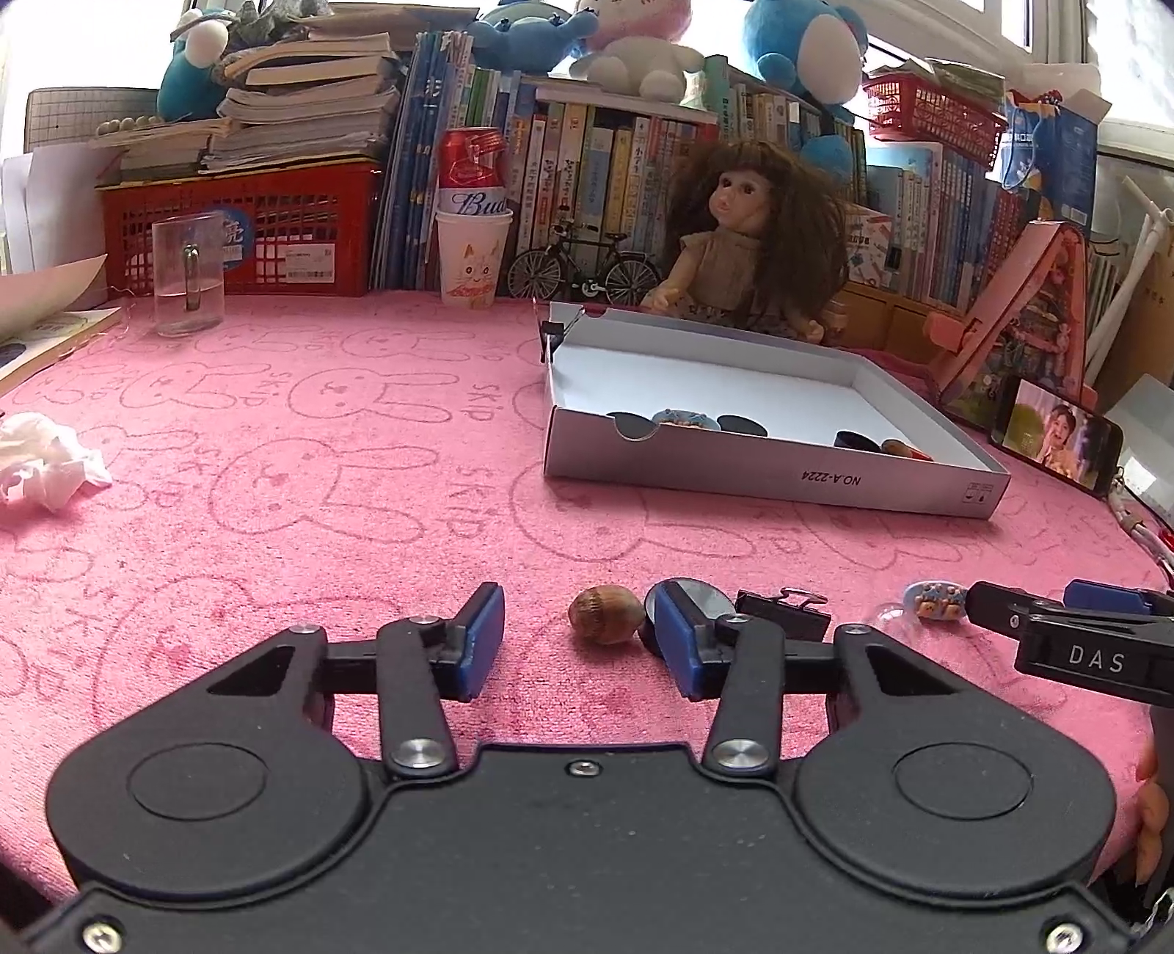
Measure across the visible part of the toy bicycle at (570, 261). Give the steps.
Real span ≈ 15.7 cm
Endpoints: (516, 257), (655, 268)
Span in the image = √((655 − 516)² + (268 − 257)²) = 139 px
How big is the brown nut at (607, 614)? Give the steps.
Real span ≈ 2.4 cm
Endpoints: (569, 622), (643, 607)
Span in the image = √((643 − 569)² + (622 − 607)²) = 76 px
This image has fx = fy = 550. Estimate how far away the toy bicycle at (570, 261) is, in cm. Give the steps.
Distance = focal length × real span ÷ span in the image = 550 × 15.7 ÷ 139 = 62.1 cm
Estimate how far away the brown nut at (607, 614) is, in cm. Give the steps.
Distance = focal length × real span ÷ span in the image = 550 × 2.4 ÷ 76 = 17.4 cm
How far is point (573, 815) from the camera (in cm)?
5.0
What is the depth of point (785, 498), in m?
0.271
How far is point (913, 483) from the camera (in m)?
0.274
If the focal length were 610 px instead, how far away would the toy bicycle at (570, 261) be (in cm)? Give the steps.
Distance = focal length × real span ÷ span in the image = 610 × 15.7 ÷ 139 = 68.9 cm
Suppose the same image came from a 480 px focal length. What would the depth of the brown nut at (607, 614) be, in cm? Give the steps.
Distance = focal length × real span ÷ span in the image = 480 × 2.4 ÷ 76 = 15.2 cm
